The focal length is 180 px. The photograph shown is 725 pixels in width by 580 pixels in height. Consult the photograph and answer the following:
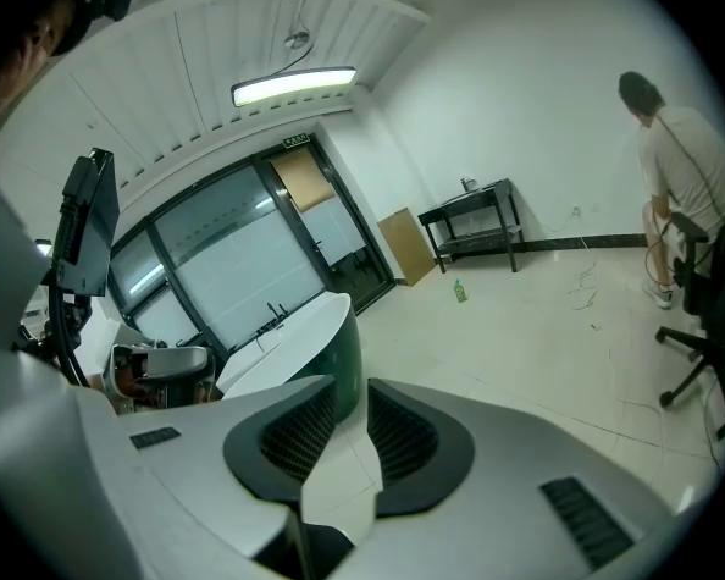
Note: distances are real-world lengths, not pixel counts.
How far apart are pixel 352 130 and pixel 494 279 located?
2.565 metres

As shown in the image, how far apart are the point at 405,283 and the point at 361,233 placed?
37.48 inches

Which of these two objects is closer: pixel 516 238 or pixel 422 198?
pixel 516 238

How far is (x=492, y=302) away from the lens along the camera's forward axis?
1404 mm

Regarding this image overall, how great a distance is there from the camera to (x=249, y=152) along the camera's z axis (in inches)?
69.90

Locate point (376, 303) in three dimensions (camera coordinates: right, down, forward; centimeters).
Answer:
(20.1, 19.3, 264.4)

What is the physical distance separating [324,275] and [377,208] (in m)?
1.122

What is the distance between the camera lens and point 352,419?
3.580ft

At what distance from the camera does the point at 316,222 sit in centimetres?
229.3

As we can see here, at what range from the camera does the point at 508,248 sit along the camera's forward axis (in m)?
1.471

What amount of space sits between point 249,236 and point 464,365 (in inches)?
97.59

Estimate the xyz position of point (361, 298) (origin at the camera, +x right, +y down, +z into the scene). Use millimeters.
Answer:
(-9, 124, 2665)

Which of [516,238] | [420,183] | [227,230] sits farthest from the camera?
[420,183]

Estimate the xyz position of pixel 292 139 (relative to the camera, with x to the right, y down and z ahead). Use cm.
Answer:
(-83.9, -182.5, 179.7)

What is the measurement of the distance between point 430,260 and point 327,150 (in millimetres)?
2148

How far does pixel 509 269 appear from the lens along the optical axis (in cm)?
163.4

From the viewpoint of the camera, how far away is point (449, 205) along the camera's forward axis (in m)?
1.710

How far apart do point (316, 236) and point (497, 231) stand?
6.992 ft

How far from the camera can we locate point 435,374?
1.125 meters

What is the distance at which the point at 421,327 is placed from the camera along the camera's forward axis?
1644mm

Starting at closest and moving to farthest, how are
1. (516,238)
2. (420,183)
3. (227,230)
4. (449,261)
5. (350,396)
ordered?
(350,396), (516,238), (227,230), (420,183), (449,261)

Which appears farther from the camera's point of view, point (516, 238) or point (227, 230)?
point (227, 230)

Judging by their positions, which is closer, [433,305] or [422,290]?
[433,305]
